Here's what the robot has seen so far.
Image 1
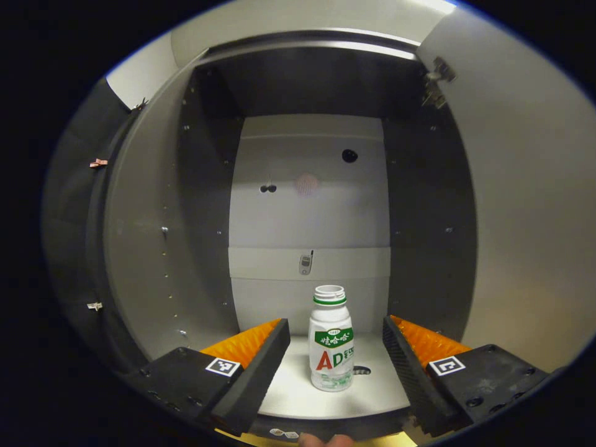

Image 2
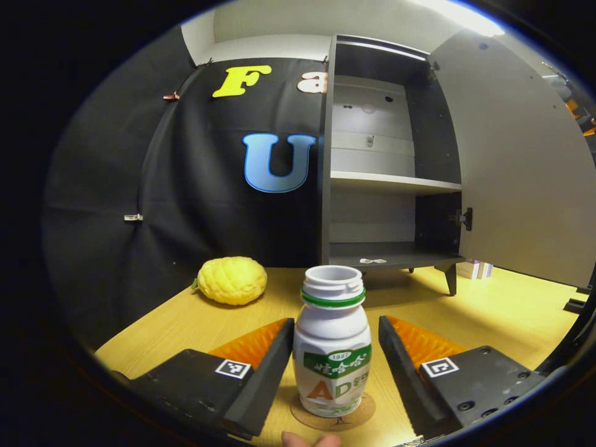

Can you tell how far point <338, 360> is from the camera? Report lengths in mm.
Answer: 90 mm
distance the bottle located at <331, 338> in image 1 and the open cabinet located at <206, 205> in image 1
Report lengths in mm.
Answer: 302 mm
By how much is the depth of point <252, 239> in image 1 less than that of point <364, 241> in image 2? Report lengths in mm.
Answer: 217 mm
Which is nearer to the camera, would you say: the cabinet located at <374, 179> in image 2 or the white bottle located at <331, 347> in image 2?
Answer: The white bottle
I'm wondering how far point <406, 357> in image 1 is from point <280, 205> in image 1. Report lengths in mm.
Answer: 373 mm
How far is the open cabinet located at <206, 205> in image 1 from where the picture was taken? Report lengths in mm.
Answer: 326 mm
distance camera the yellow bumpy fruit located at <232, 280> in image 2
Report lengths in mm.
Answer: 433 mm
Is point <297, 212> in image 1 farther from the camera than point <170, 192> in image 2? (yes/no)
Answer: No
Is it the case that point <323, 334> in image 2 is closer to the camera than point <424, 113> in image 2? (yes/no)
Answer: Yes
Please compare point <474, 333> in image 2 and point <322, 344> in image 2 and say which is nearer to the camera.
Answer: Point <322, 344> in image 2
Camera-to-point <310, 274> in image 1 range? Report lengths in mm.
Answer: 393 mm
